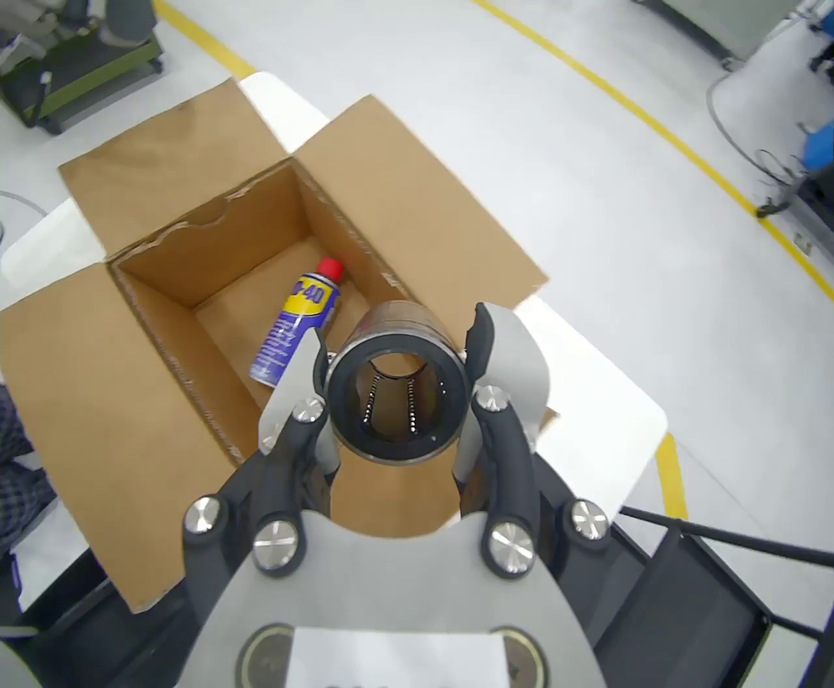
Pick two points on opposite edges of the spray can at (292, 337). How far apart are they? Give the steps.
Real size ~ 19.3 cm
Edge pixels: (267, 384), (335, 260)
Size in pixels = sqrt((335 - 267)**2 + (384 - 260)**2) = 141 px
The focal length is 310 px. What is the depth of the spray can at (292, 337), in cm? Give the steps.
Depth = focal length * real size / size in pixels = 310 * 19.3 / 141 = 42.4 cm
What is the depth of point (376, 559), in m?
0.055
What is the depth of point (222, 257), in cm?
40.8
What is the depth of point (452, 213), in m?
0.329
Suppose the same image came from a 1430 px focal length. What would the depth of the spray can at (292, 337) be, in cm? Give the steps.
Depth = focal length * real size / size in pixels = 1430 * 19.3 / 141 = 195.7 cm
